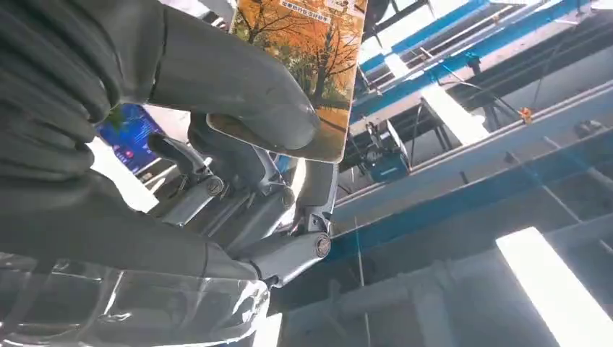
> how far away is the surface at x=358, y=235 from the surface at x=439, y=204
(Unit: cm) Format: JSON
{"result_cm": 60.7}
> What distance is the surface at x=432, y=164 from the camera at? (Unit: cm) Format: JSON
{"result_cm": 237.6}
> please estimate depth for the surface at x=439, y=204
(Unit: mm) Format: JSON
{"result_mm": 2083}
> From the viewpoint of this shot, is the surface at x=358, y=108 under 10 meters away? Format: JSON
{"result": true}
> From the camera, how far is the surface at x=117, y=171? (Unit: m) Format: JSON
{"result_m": 3.615}
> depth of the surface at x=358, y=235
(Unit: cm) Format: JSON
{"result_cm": 230.4}
